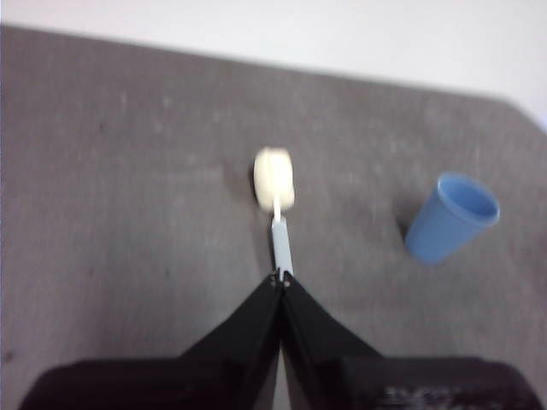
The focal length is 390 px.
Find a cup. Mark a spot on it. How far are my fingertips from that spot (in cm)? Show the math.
Where the fingertips would meet: pixel (279, 283), depth ≈ 13.3 cm
Cup: pixel (460, 208), depth ≈ 48.8 cm
Forward = object depth − fingertip depth = 48.8 − 13.3 = 35.5 cm
Right of the fingertips ≈ 22.6 cm
Down from the fingertips ≈ -2.3 cm
Distance = √(forward² + right² + down²) = √(35.5² + 22.6² + (-2.3)²) = 42.1 cm
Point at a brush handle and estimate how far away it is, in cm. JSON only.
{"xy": [279, 234], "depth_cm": 46.6}
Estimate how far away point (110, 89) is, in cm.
60.6
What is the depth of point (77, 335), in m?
0.345
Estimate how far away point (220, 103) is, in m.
0.668
